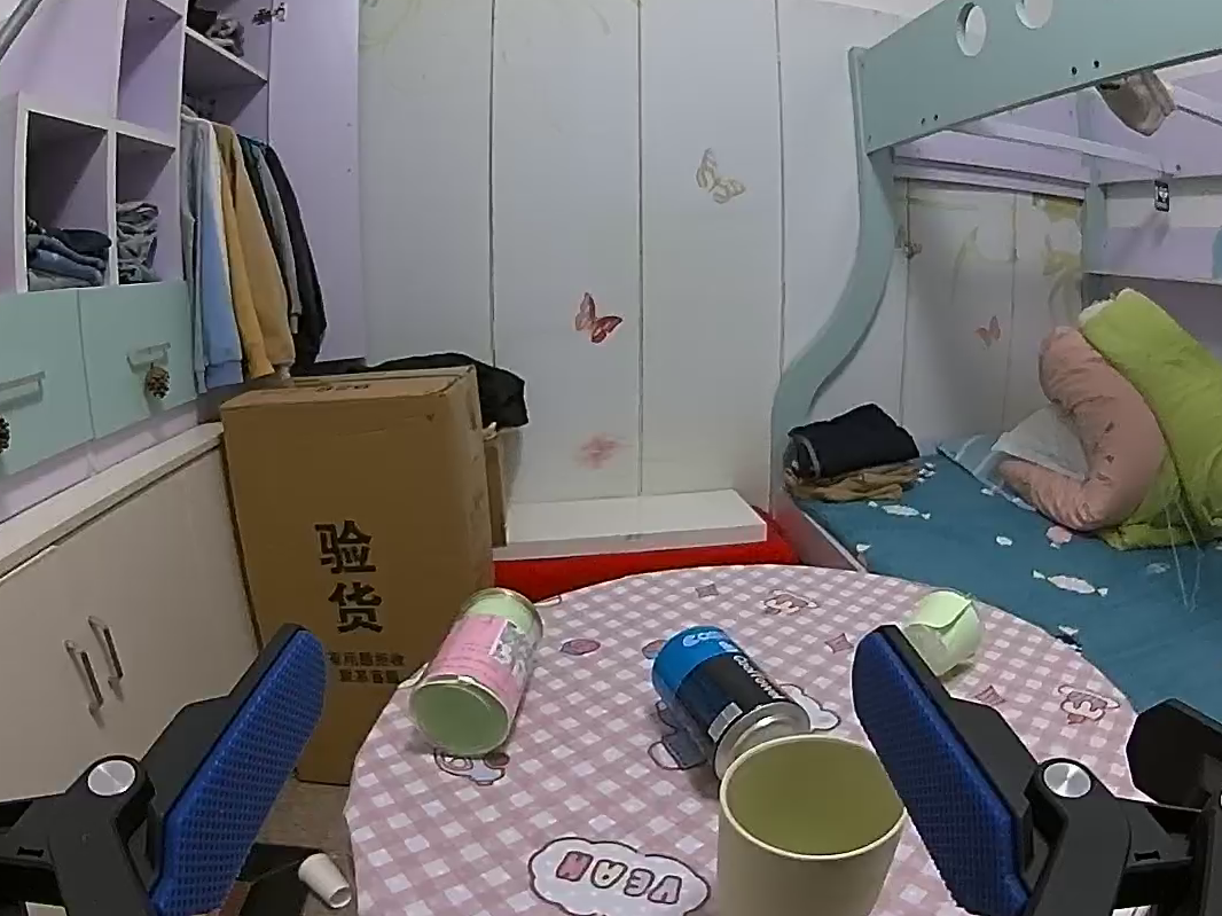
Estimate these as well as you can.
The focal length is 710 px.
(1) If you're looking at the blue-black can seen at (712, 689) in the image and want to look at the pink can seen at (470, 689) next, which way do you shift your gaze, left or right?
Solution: left
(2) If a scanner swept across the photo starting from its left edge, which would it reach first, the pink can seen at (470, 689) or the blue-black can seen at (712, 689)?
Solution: the pink can
